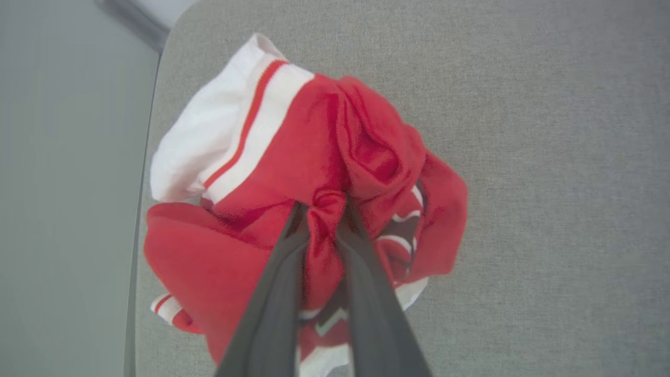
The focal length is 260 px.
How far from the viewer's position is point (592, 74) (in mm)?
206

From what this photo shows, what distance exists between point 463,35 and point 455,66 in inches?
1.33

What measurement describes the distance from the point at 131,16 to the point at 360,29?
1.806ft

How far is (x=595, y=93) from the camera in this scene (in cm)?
20.3

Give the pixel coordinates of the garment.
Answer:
(246, 157)

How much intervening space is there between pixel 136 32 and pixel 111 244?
434mm

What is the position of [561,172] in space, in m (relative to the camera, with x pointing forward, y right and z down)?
(0.195, 0.179, -0.006)

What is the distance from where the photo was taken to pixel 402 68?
226 mm

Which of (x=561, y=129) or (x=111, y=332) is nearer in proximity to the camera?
(x=561, y=129)

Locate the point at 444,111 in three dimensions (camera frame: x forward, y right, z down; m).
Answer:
(0.214, 0.092, -0.058)

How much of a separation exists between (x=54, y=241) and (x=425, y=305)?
52.9 centimetres

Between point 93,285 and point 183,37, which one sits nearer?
point 183,37

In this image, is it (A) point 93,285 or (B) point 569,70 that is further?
(A) point 93,285

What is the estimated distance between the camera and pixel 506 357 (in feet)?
0.603

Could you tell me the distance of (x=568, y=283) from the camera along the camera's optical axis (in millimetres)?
184

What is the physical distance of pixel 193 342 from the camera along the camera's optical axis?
0.714 ft

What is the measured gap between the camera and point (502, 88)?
212mm

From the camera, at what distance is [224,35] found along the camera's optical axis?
26.5 centimetres
